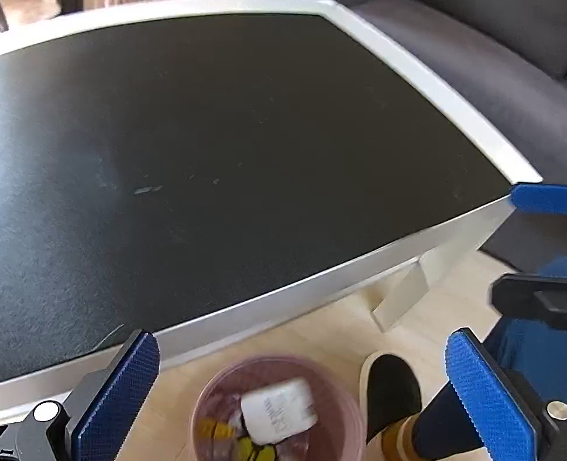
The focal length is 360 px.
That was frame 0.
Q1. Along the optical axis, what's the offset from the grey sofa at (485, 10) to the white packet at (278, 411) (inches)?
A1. -11.9 inches

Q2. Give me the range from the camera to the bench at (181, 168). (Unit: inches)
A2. 10.3 inches

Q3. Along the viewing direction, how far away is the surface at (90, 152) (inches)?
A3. 10.0 inches

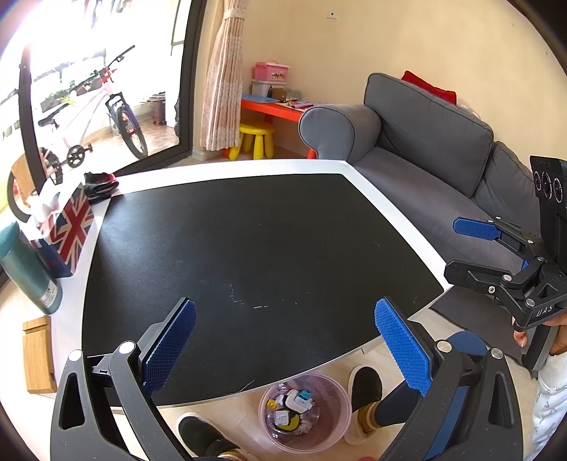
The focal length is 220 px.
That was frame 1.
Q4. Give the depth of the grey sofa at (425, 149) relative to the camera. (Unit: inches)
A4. 35.7 inches

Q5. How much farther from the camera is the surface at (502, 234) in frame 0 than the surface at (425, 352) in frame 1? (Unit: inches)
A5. 30.3 inches

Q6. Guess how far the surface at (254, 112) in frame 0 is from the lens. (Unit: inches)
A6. 12.6 inches

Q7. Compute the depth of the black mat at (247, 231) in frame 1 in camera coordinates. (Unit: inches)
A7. 15.1 inches

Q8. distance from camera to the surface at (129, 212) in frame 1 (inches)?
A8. 14.4 inches

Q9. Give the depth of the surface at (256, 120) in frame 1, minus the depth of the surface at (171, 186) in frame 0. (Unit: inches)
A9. 48.0 inches

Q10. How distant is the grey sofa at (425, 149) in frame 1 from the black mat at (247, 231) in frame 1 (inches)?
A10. 42.0 inches

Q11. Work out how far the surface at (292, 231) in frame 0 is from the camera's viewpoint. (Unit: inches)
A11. 9.6 inches

